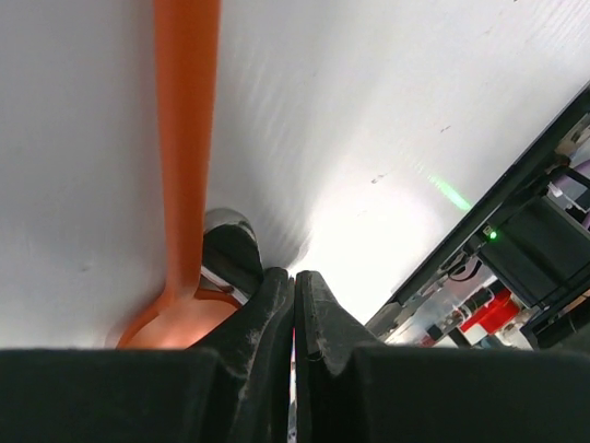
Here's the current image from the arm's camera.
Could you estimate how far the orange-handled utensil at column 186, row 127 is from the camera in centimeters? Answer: around 7.0 cm
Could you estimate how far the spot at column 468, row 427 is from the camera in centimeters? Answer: around 2.9 cm
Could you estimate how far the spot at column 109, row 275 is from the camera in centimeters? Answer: around 9.3 cm
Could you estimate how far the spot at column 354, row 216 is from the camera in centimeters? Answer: around 15.3 cm
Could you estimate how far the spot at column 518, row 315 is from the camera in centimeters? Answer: around 110.3 cm
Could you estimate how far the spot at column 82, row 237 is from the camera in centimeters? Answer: around 7.9 cm
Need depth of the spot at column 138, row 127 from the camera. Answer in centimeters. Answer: around 6.8 cm
